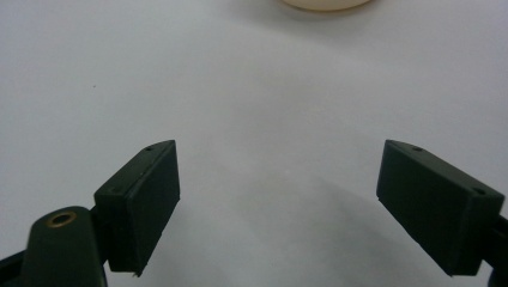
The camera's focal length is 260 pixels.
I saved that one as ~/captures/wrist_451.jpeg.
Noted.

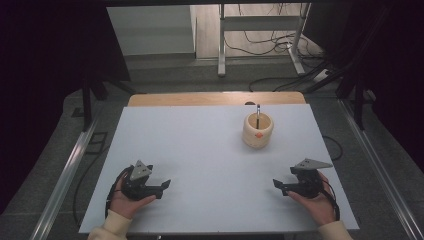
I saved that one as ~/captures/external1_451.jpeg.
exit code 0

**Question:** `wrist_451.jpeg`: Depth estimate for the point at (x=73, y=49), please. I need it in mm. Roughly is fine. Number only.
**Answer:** 205

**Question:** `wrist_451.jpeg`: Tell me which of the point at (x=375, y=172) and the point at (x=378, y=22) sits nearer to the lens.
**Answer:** point at (x=375, y=172)

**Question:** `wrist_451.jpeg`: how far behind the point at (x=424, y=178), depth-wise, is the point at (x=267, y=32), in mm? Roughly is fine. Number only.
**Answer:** 111

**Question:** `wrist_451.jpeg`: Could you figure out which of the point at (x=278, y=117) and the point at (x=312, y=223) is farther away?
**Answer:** point at (x=278, y=117)

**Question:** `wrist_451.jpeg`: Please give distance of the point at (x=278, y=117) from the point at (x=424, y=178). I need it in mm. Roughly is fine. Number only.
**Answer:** 88

